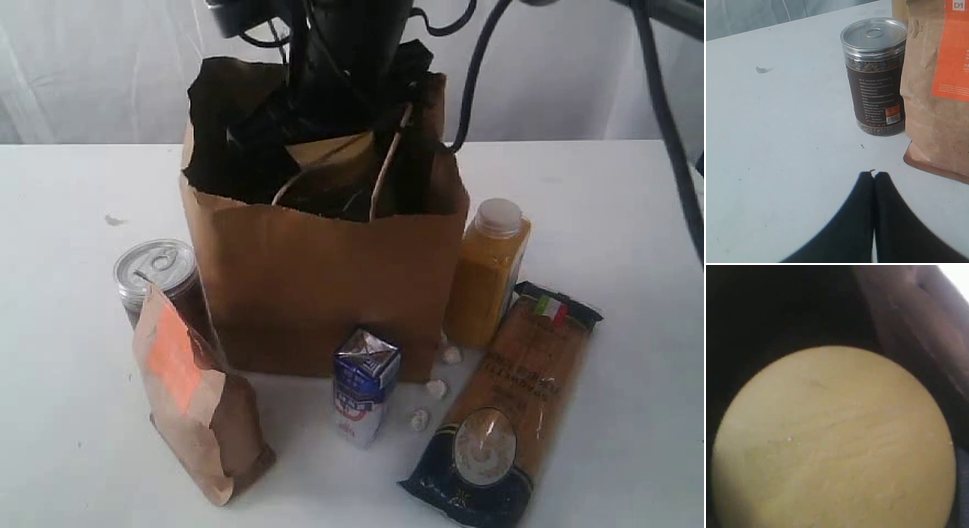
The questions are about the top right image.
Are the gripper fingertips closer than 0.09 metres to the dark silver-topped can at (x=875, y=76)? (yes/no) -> no
